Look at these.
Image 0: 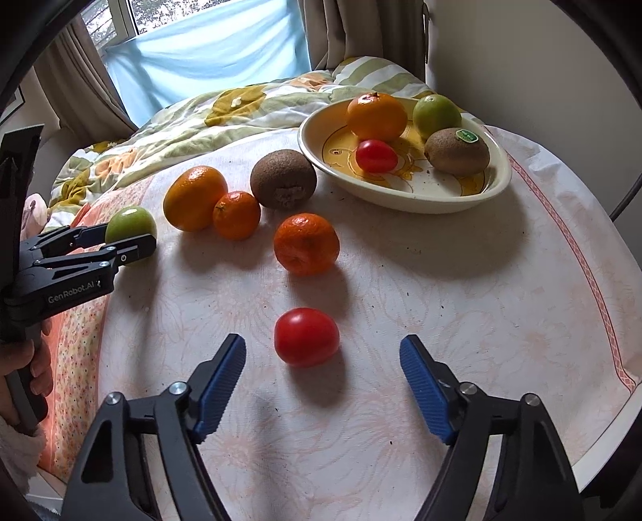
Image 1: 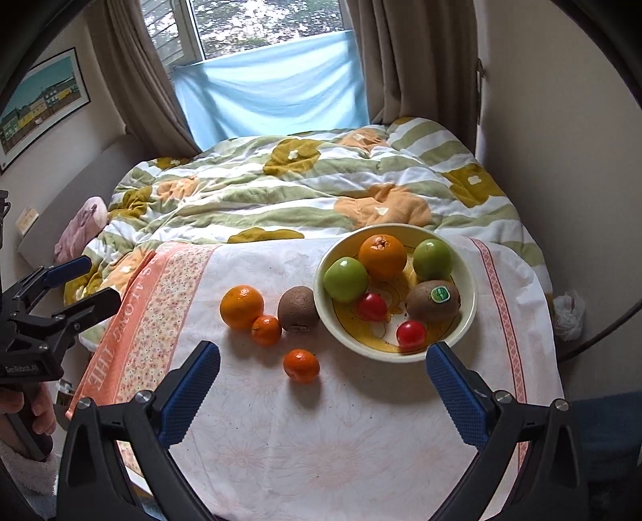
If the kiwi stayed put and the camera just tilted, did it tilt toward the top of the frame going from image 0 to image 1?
yes
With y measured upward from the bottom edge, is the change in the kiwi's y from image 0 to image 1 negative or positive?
negative
